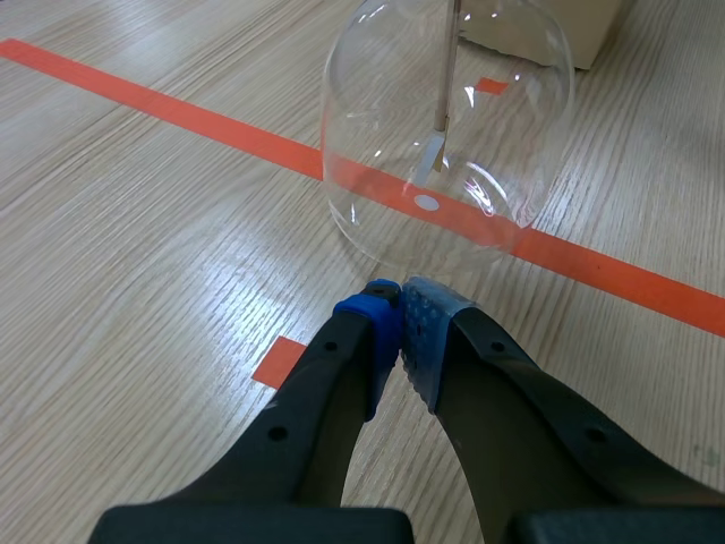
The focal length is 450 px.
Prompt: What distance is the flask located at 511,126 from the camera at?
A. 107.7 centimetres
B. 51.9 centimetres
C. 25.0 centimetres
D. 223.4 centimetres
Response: C

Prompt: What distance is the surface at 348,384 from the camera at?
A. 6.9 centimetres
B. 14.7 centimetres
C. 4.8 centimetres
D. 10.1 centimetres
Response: D

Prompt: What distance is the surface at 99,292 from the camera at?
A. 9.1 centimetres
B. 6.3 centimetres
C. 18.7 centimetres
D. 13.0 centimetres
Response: C

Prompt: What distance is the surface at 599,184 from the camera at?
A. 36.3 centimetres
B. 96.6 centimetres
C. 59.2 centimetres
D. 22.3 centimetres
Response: D

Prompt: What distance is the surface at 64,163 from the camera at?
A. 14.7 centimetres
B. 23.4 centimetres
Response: B

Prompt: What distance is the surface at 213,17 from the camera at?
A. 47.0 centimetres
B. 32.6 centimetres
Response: B

